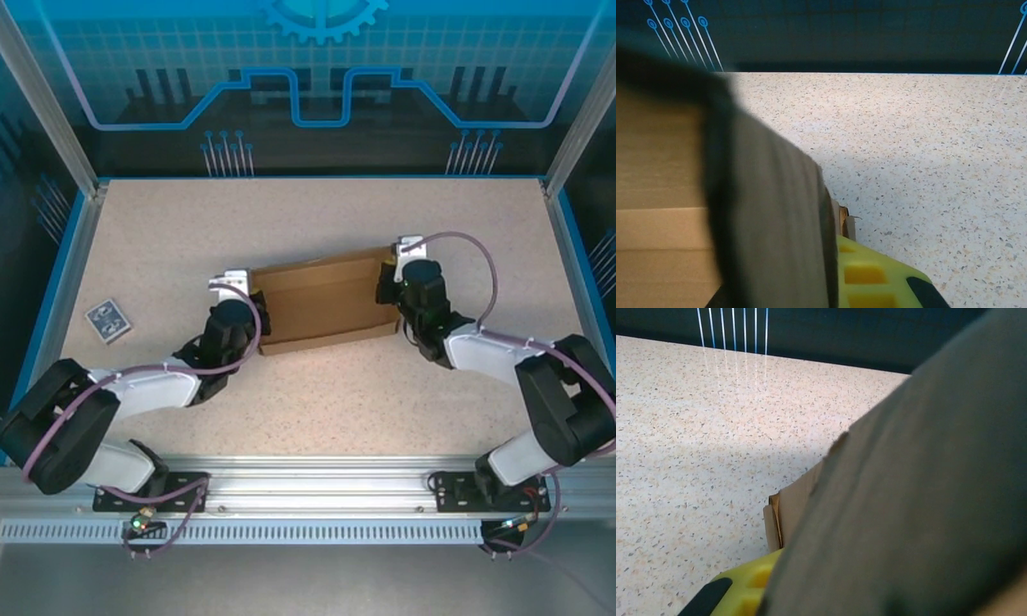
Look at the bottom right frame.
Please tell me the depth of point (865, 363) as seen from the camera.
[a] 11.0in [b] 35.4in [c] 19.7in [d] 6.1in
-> c
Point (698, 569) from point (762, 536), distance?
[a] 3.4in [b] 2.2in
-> b
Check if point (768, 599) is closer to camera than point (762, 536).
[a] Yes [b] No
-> a
